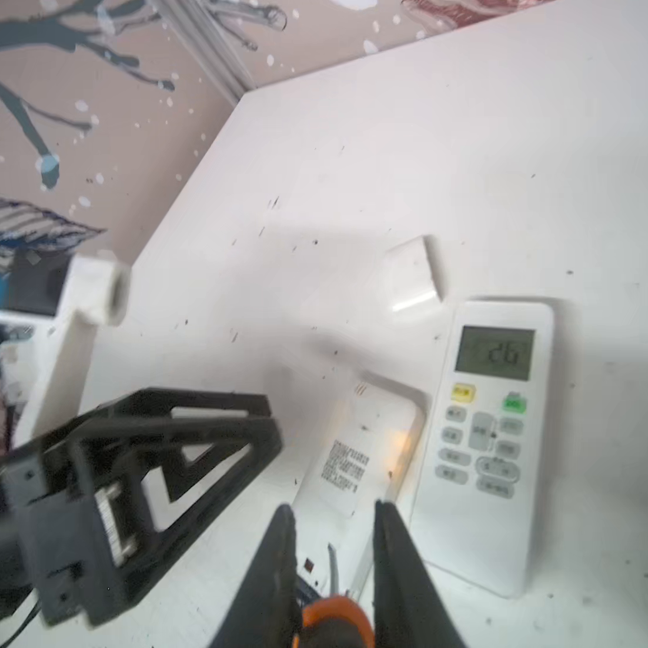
Q: Before I do anything, I need to know how wide the remote control is. (in metres) Just the number.
A: 0.052
